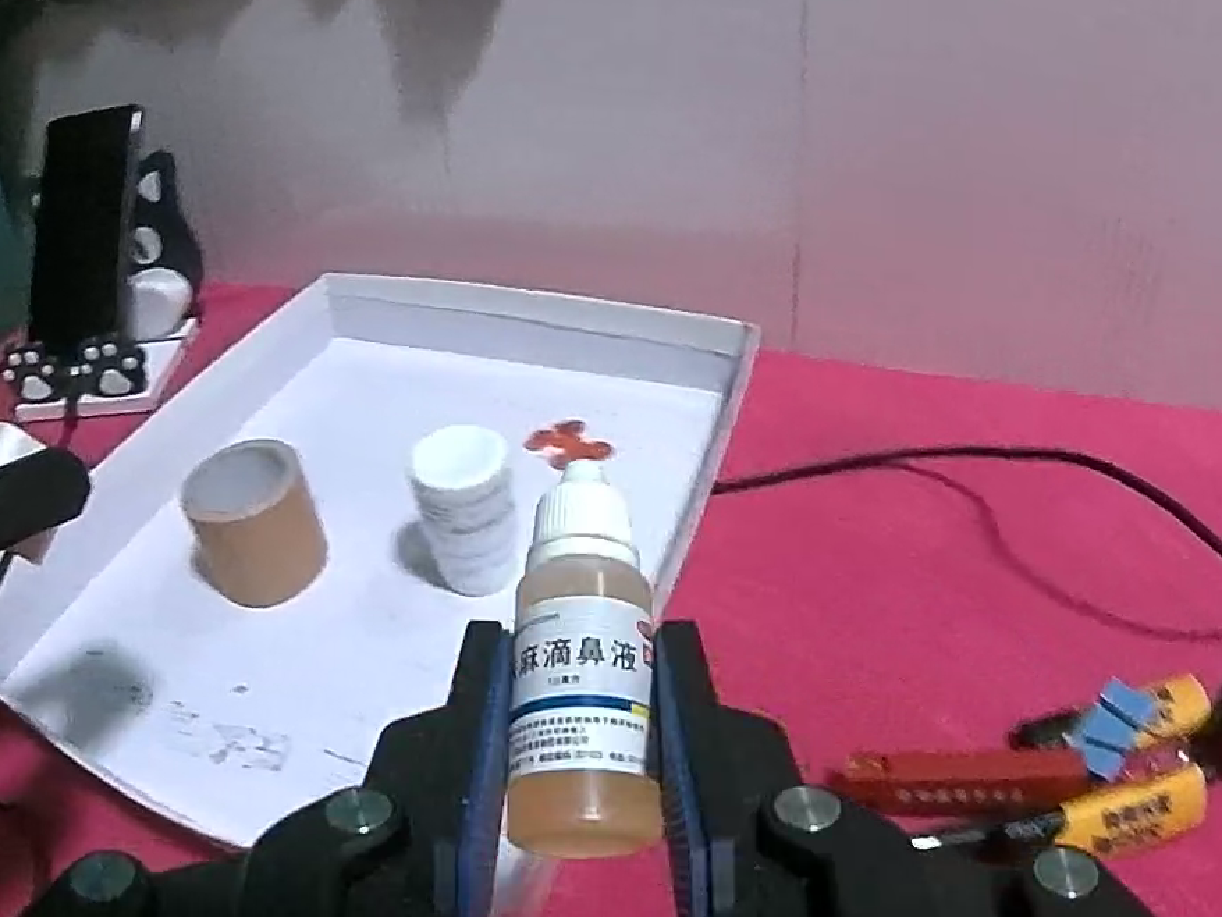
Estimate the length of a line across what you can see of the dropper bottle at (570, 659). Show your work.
True size ≈ 1.8 cm
Opposite edges: (514, 659), (652, 659)
Size in the image = 652 - 514 = 138 px
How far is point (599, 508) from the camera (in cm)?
13.2
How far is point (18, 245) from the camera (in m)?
0.555
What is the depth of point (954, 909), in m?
0.067
